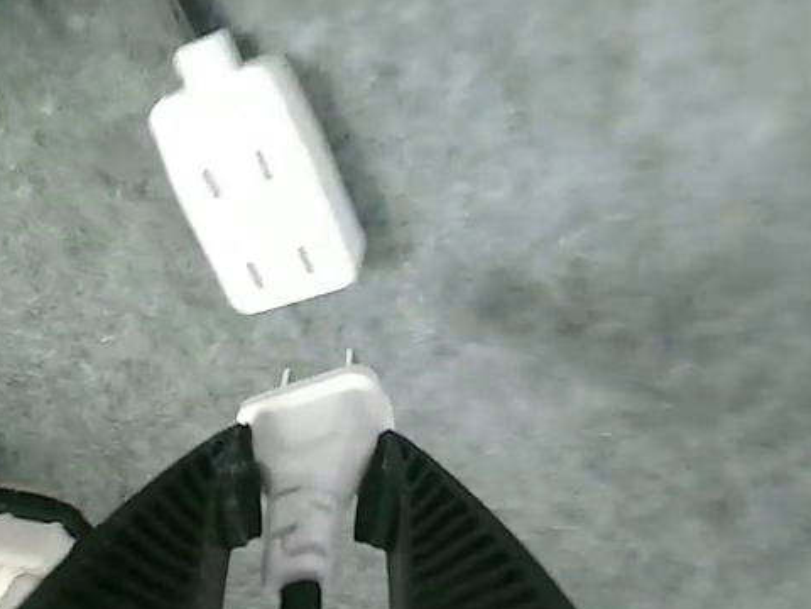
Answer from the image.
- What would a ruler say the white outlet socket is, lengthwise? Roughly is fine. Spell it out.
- Two inches.
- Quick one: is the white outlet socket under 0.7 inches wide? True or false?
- False.
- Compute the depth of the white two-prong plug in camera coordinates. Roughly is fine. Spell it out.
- Five inches.
